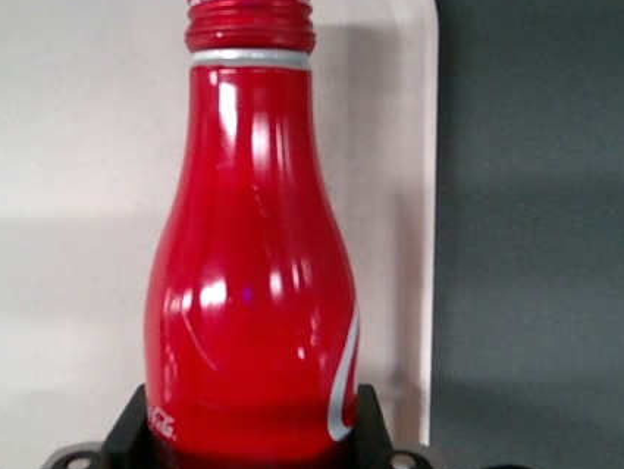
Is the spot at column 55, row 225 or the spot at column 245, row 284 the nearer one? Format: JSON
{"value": "spot at column 245, row 284"}
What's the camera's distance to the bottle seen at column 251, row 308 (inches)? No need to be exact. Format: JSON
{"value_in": 4}
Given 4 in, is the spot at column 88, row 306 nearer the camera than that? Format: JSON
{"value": false}
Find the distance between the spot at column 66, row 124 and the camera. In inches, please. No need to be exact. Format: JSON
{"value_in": 7}
